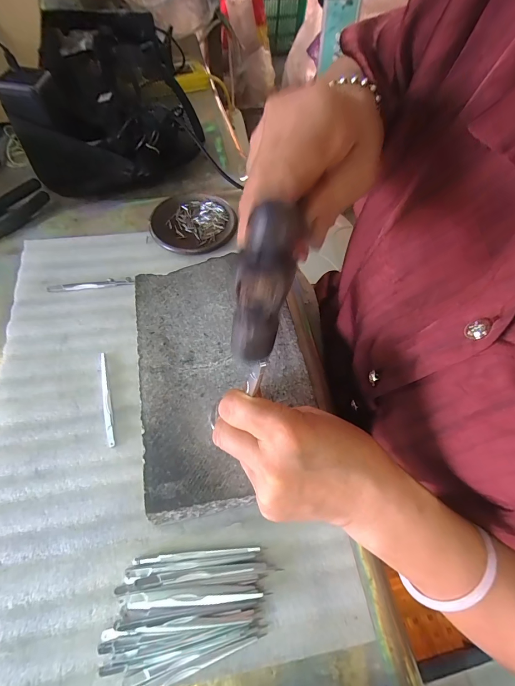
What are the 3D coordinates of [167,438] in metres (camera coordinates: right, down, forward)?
(-0.073, 0.078, 0.266)

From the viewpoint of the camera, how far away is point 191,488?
0.816 ft

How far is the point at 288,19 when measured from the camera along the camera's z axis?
1.66 m

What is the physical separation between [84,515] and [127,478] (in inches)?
1.71

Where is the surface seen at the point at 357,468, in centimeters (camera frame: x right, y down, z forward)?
(5.7, 7.2, 18.6)

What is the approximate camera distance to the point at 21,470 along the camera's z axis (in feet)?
0.98

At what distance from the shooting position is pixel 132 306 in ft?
1.28

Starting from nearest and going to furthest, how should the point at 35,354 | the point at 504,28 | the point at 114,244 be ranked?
the point at 504,28, the point at 35,354, the point at 114,244

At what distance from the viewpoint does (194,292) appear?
33.7cm

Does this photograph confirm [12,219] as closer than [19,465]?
No

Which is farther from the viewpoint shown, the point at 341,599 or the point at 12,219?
the point at 12,219

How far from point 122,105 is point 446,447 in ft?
2.42

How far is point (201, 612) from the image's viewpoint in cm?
25.0

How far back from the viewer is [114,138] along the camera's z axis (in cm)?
48.1

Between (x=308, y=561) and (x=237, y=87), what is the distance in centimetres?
155.8

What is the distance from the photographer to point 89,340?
368 millimetres

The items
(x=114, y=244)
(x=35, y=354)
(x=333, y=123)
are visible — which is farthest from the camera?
(x=114, y=244)

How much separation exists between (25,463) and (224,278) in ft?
0.85

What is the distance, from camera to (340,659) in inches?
9.93

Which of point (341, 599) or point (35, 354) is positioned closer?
point (341, 599)

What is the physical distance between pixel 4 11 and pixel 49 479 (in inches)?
35.33

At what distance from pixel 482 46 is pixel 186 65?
2.073ft

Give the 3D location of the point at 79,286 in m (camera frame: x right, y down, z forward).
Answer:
(-0.218, -0.069, 0.399)
